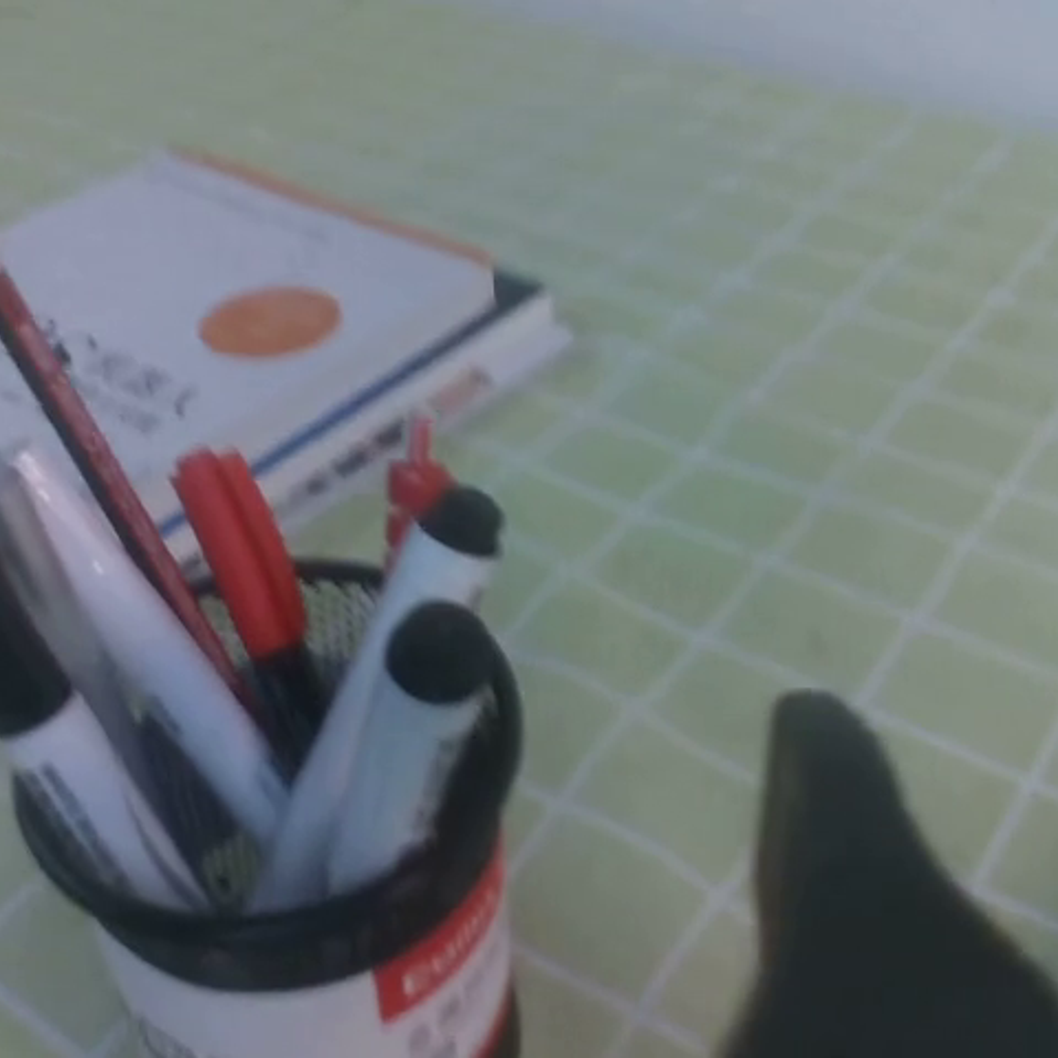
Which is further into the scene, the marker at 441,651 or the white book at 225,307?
It's the white book.
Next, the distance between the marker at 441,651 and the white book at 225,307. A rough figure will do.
33 centimetres or so.
